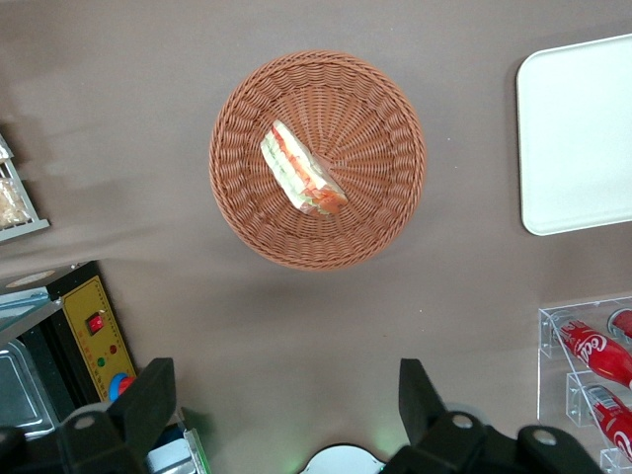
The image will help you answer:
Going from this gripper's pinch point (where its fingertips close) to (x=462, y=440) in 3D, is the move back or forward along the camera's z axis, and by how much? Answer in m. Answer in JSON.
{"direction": "back", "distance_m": 0.068}

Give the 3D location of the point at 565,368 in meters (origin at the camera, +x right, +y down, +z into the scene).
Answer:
(0.428, 0.220, 0.660)

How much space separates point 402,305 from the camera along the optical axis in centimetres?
63.2

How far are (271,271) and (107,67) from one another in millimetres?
377

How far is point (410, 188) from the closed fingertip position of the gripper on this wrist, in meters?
0.409

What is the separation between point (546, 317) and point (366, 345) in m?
0.301

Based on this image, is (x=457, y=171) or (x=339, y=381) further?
(x=339, y=381)

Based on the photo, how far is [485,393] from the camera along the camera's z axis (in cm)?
67.5

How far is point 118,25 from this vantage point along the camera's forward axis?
1.722 feet

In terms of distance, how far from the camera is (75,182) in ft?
1.906

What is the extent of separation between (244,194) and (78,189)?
10.23 inches

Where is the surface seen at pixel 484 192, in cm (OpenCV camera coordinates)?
(25.3, -7.7, 58.3)

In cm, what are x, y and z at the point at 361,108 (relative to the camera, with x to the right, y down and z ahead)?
(6.1, -18.8, 53.8)

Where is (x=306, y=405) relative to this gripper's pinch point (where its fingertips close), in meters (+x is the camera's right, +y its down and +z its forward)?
(-0.009, 0.239, 0.520)

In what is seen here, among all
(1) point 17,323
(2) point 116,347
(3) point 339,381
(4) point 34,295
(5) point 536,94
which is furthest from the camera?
(3) point 339,381

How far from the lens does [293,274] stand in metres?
0.618

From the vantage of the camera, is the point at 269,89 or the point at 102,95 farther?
the point at 102,95

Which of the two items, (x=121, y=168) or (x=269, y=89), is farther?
(x=121, y=168)

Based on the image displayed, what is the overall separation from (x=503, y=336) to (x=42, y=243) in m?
0.769

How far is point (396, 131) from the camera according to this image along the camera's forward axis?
20.84 inches

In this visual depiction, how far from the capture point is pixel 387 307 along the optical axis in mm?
633

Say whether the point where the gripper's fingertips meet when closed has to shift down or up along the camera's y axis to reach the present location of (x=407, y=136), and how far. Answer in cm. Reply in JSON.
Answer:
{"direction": "up", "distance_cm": 19.5}

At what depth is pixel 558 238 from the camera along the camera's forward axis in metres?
0.602

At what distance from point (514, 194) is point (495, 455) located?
0.563 metres

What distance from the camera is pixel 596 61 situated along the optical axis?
53.4cm

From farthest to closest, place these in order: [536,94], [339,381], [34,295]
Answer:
[339,381] > [536,94] > [34,295]

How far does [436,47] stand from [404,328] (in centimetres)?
43.1
